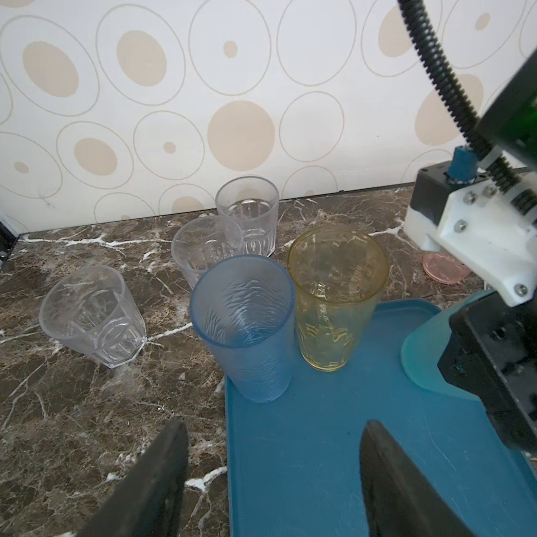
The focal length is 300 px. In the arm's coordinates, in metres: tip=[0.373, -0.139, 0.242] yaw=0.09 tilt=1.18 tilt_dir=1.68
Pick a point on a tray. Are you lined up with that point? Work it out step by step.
Tray: at (295, 491)
Going straight down, the gripper lands at: (278, 512)
Error right in the picture ≈ 0.014 m
Error up in the picture ≈ 0.015 m
Picture right, in the arm's axes = (cos(yaw), sin(yaw)) = (cos(0.09), sin(0.09)) = (0.996, 0.090)
Picture up, in the arm's axes = (-sin(yaw), cos(yaw)) = (-0.090, 0.996)
Move = error right · picture right + error up · picture up = 0.014 · (0.996, 0.090) + 0.015 · (-0.090, 0.996) = (0.013, 0.016) m
Goal = tip + move = (0.373, -0.139) + (0.013, 0.016) = (0.386, -0.123) m
Distance to move = √(0.013² + 0.016²) = 0.021 m
Lined up (within 0.02 m)? 0.021 ≥ 0.02, so no
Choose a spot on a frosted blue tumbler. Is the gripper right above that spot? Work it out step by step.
Frosted blue tumbler: at (241, 304)
Going straight down, the gripper lands at: (278, 512)
Error right in the picture ≈ -0.032 m
Error up in the picture ≈ 0.140 m
Picture right, in the arm's axes = (cos(yaw), sin(yaw)) = (cos(0.09), sin(0.09)) = (0.996, 0.090)
Picture up, in the arm's axes = (-sin(yaw), cos(yaw)) = (-0.090, 0.996)
Move = error right · picture right + error up · picture up = -0.032 · (0.996, 0.090) + 0.140 · (-0.090, 0.996) = (-0.044, 0.137) m
Goal = tip + move = (0.373, -0.139) + (-0.044, 0.137) = (0.329, -0.002) m
Distance to move = √((-0.044)² + 0.137²) = 0.144 m
Lined up (within 0.02 m)? 0.144 ≥ 0.02, so no
